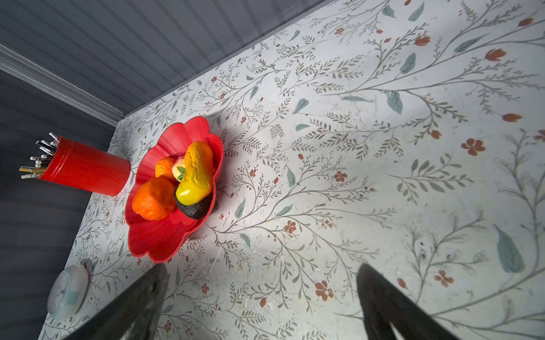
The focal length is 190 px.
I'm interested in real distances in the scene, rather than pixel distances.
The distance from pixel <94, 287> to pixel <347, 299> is 549 mm.
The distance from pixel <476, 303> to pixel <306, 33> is 415 mm.
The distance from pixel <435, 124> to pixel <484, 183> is 70 mm.
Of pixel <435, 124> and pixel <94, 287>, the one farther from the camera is pixel <94, 287>.
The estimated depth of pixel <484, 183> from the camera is 179 mm.
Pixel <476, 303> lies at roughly 157 mm from the camera.
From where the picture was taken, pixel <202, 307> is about 284 mm away.
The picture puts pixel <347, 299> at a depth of 201 mm.
